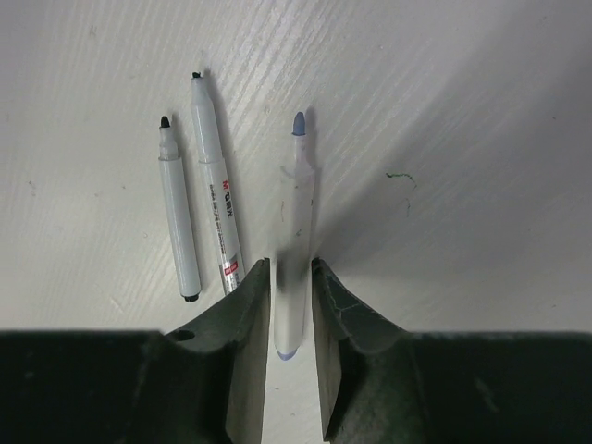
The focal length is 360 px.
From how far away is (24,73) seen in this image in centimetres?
14.9

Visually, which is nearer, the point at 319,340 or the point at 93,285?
the point at 319,340

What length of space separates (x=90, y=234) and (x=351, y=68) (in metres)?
0.15

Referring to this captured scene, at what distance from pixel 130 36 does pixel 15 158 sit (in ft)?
0.32

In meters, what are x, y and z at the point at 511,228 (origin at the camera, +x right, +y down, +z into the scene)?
(0.072, 0.002, 0.120)

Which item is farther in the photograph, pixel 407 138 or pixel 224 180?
pixel 224 180

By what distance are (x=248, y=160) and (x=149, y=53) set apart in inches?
2.04

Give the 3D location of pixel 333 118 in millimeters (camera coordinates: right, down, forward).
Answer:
(13, -35, 121)

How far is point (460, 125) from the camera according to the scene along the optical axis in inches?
4.35

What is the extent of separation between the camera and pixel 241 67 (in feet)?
0.40

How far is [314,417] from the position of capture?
0.652ft

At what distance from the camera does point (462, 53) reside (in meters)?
0.10

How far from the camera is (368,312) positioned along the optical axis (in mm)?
91

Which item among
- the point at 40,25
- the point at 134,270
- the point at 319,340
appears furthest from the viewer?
the point at 134,270

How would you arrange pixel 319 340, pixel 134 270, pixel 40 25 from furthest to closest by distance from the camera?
pixel 134 270
pixel 40 25
pixel 319 340

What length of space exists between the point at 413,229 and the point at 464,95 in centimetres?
4.8

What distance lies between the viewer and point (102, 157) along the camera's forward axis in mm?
158

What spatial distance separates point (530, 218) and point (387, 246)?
1.88 inches

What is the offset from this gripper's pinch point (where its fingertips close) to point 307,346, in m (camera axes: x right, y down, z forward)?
(0.007, 0.043, 0.025)

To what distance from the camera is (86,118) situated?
0.15 meters

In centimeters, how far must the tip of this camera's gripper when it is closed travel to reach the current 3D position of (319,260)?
1.5

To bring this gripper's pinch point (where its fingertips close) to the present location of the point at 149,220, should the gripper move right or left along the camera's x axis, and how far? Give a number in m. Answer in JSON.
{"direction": "left", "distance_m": 0.066}

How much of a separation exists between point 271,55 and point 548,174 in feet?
0.31

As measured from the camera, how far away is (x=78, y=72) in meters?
0.14

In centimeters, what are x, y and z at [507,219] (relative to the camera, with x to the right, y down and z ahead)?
(7.0, -0.1, 11.9)

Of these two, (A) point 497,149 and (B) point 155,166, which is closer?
(A) point 497,149

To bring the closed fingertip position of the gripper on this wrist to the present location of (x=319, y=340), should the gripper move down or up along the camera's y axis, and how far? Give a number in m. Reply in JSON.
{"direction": "down", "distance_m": 0.018}
